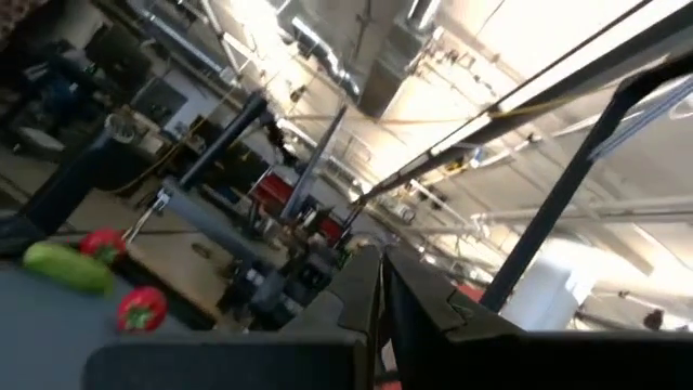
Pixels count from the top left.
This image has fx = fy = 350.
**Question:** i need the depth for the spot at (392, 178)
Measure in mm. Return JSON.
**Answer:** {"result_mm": 4461}

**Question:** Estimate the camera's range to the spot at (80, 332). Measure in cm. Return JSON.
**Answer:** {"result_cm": 46.7}

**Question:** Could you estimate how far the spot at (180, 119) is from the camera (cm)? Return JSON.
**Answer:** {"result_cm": 416.6}

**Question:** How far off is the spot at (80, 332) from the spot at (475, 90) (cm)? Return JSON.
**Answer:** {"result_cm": 322.3}

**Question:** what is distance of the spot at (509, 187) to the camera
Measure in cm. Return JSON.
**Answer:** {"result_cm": 398.3}

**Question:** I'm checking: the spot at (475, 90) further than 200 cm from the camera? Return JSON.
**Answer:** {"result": true}

